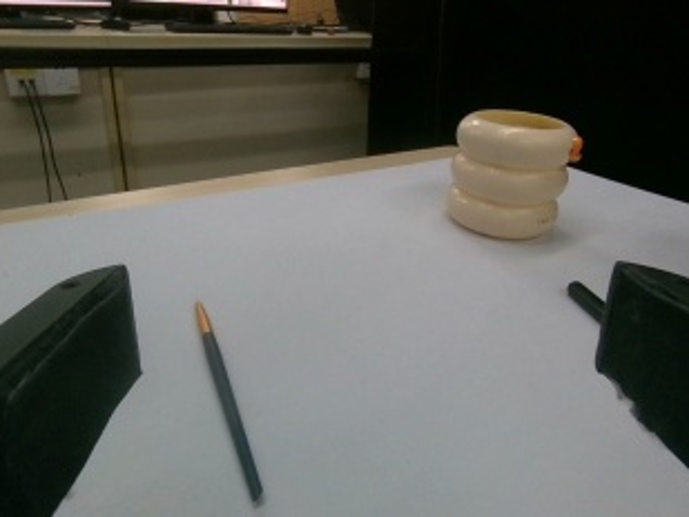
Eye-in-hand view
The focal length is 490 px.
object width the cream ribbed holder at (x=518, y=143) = 0.098m
